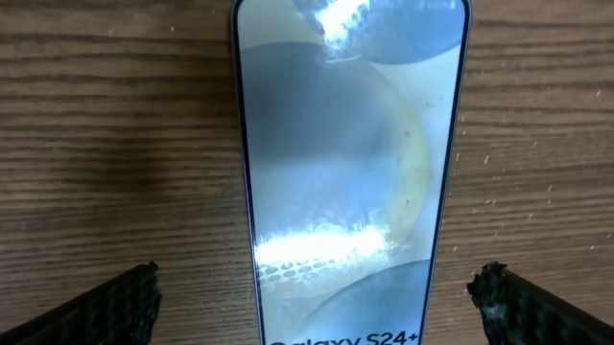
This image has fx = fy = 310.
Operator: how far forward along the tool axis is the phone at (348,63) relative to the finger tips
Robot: 1.6 in
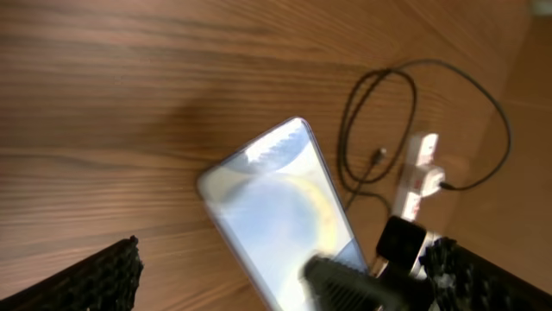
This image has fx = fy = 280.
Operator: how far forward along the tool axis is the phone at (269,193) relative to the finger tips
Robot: 2.9 in
